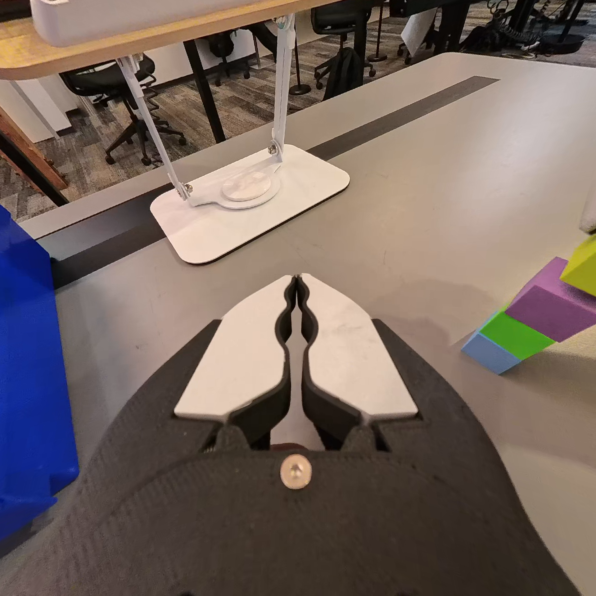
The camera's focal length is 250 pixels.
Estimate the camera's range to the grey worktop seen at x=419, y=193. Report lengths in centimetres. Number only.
28.5

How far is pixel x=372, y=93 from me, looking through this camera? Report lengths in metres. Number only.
0.479

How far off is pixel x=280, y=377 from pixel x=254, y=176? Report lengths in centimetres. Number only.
31.5

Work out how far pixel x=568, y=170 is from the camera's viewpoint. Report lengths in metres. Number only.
0.278

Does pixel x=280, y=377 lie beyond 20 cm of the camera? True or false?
False.

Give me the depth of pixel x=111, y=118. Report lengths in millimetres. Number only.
2853

